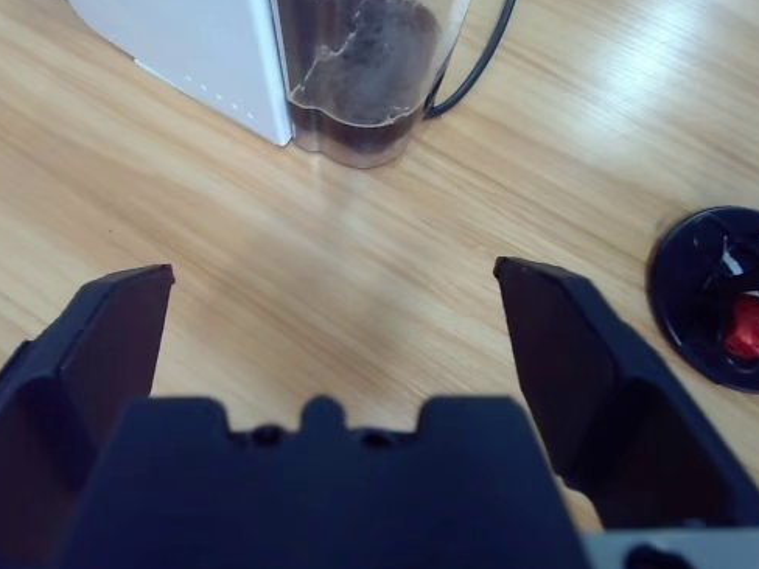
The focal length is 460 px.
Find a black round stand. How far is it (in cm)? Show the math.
Position in the image: (714, 258)
Opposite edges: (726, 207), (726, 384)
Apparent span = 384 - 207 = 177 px
Actual span ≈ 10.4 cm
Depth = focal length × actual span / apparent span = 460 × 10.4 / 177 = 27.0 cm
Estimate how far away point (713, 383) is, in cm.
25.8
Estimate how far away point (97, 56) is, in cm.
31.7
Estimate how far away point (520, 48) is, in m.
0.311
